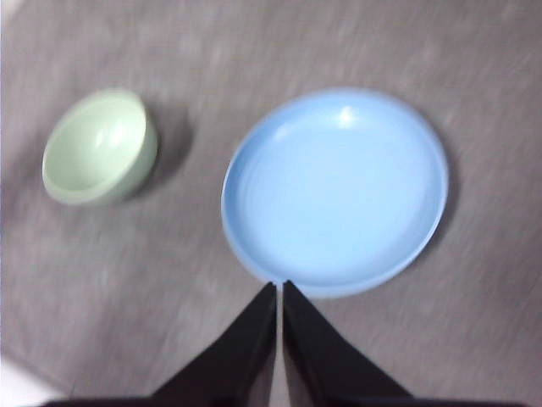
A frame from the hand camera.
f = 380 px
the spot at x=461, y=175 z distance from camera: 33.0 cm.
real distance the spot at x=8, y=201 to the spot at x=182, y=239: 28.6 cm.
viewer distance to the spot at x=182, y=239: 39.7 cm.
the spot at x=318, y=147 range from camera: 38.6 cm.
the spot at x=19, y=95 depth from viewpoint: 60.4 cm.
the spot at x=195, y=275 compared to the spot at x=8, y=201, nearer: The spot at x=195, y=275.
